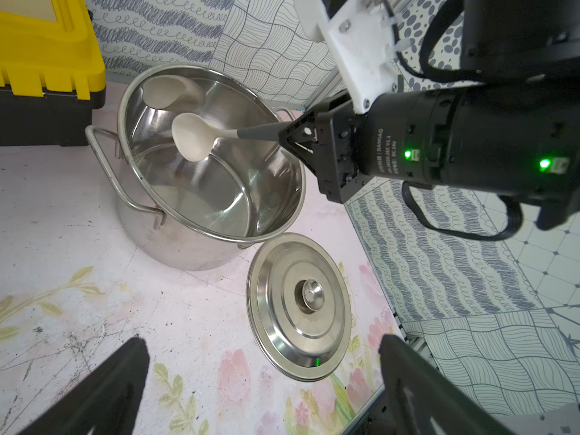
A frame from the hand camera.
depth to the flat steel lid located at (301,305): 0.485 meters
depth to pixel (65,203): 0.315 meters
pixel (52,16) vs pixel (79,177) nearer: pixel (52,16)
depth to pixel (521,109): 0.128 meters
